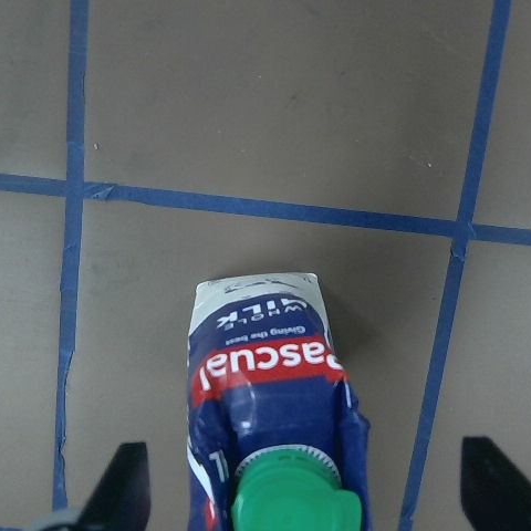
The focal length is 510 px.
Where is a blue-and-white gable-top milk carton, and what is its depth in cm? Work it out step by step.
Position in the image: (268, 371)
Edge pixels: (187, 403), (358, 401)
Apparent span = √((358 − 187)² + (403 − 401)²) = 171 px
True span ≈ 5.1 cm
Distance from the camera = focal length × true span / apparent span = 510 × 5.1 / 171 = 15.2 cm
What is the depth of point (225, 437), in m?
0.145
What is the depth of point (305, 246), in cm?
31.1
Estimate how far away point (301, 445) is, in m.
0.145
